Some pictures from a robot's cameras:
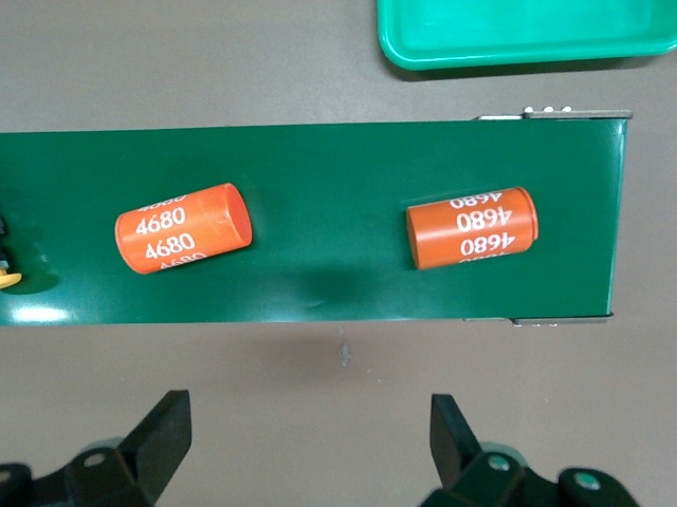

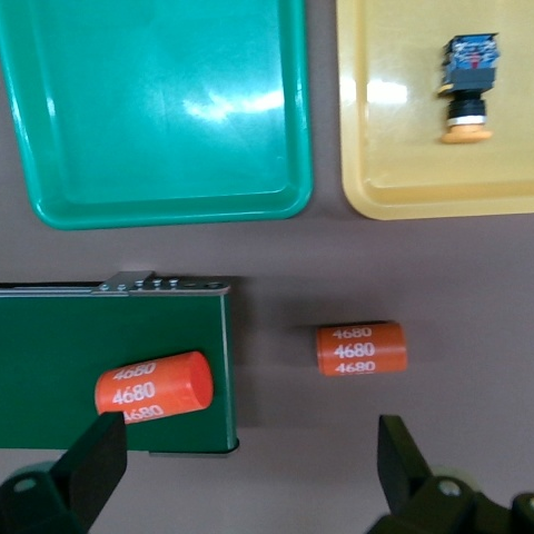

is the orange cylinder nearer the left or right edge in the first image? left
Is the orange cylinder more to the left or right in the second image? left
